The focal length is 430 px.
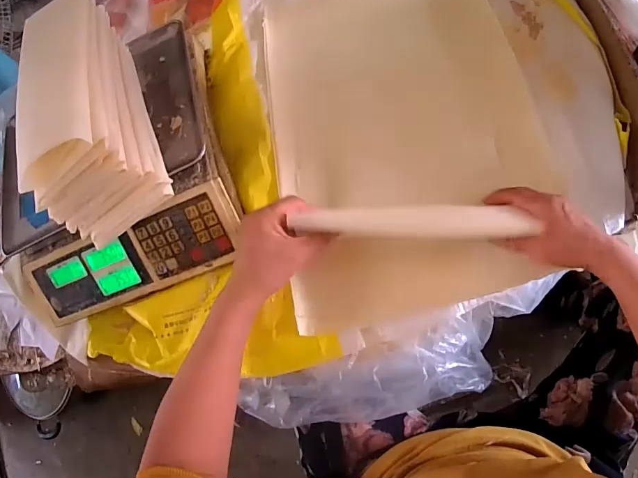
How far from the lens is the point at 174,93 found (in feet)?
1.603

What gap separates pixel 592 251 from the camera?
33.8 centimetres

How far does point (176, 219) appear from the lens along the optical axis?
0.472 m

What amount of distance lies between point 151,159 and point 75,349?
1.129 feet

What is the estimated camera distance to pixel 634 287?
12.28 inches

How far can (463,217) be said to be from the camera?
0.398 m

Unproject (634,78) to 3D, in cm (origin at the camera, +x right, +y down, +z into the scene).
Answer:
(38.6, -19.1, 39.7)

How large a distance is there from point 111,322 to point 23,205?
19.8cm

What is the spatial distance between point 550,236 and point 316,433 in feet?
1.232

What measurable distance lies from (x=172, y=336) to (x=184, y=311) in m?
0.035

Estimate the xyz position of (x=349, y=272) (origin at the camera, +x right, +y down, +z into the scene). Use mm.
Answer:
(32, 35, 457)

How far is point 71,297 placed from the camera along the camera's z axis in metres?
0.505

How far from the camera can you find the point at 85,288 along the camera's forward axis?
50.0cm

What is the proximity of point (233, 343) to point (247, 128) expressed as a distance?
0.275 metres

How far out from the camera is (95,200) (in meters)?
0.397

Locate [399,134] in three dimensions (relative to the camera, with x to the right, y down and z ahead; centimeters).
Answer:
(9.8, -12.8, 51.0)

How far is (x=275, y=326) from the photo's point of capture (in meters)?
0.476
